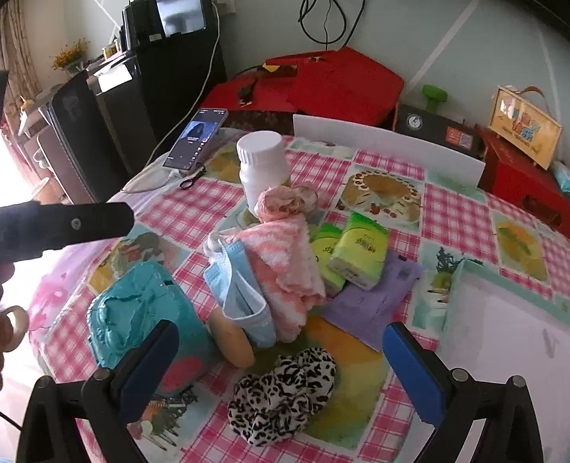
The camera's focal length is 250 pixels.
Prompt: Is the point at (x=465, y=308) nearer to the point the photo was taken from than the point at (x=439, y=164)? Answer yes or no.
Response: yes

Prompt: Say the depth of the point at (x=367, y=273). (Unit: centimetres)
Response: 19.8

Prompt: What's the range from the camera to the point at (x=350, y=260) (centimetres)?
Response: 20.1

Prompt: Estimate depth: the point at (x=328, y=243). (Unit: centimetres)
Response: 23.6

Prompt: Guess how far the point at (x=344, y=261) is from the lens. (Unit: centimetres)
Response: 20.1

